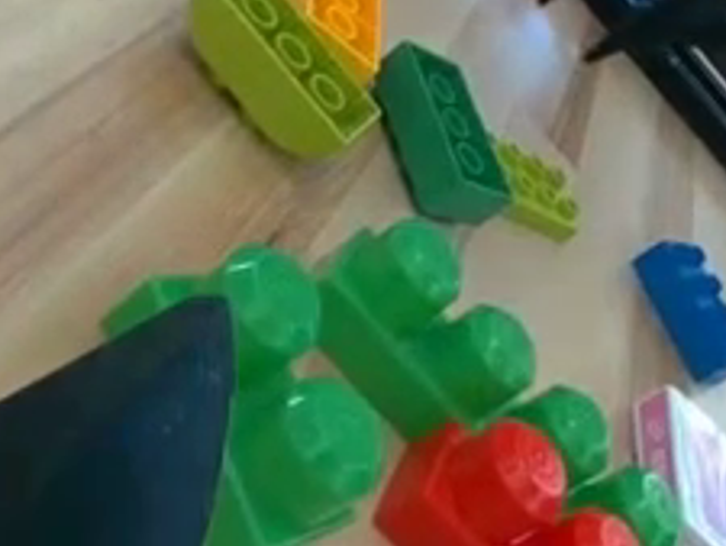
I want to know how far the spot at <240, 537> is from the camera. Report lengths in cm.
21.3 cm
Find which of the spot at <372, 518> and the spot at <237, 308> lies farther from the camera.
the spot at <372, 518>
Guess how far the spot at <292, 75> is from the lens. Report lengths in cm.
30.5 cm
